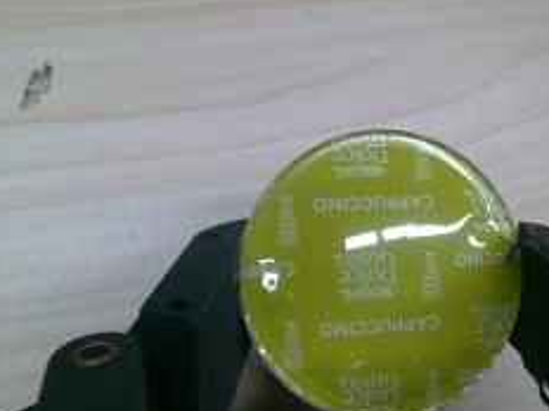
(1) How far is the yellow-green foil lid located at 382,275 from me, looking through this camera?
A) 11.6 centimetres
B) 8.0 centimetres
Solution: B) 8.0 centimetres
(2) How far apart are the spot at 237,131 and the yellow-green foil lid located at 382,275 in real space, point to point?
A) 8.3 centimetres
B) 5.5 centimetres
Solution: A) 8.3 centimetres
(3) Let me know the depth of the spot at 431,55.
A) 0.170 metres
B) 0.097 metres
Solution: A) 0.170 metres
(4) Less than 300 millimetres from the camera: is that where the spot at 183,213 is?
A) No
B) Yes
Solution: B) Yes
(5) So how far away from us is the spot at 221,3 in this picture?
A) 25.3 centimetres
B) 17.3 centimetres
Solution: B) 17.3 centimetres
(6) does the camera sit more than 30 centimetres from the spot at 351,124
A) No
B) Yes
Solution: A) No
